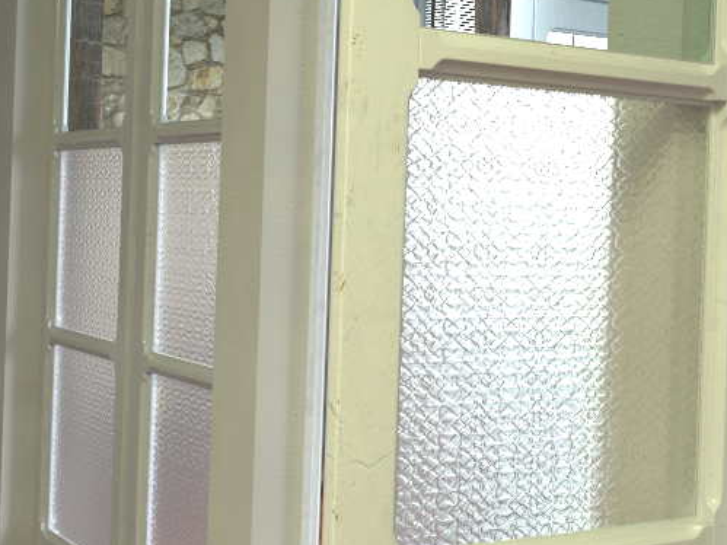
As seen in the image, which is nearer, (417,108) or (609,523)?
(417,108)

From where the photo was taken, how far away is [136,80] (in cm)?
247

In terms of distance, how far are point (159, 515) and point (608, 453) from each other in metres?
1.36

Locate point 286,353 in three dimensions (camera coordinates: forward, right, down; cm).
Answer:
(194, -12, 12)

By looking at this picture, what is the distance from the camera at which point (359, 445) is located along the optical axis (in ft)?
3.36

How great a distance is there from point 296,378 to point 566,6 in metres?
0.94

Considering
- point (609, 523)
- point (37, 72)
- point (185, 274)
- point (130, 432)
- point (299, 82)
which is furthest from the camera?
point (37, 72)

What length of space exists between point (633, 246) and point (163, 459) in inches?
54.1

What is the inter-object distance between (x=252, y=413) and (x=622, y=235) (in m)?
0.86

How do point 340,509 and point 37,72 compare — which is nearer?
point 340,509

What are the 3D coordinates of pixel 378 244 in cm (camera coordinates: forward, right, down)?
(102, 1, -2)

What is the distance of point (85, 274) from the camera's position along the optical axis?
8.84 ft

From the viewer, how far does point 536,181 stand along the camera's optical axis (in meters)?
1.14

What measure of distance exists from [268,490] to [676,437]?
0.83 metres

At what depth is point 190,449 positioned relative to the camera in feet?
7.53

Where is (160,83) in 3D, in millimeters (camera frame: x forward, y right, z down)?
(2401, -382, -356)

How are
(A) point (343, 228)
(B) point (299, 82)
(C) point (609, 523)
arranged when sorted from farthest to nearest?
(B) point (299, 82) > (C) point (609, 523) > (A) point (343, 228)

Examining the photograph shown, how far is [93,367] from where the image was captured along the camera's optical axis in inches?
104

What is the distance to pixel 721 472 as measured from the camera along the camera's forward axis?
1.27 meters

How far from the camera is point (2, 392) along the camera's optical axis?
283 cm

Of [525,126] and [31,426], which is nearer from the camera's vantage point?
[525,126]

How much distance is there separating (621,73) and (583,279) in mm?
186

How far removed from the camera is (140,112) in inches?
97.5
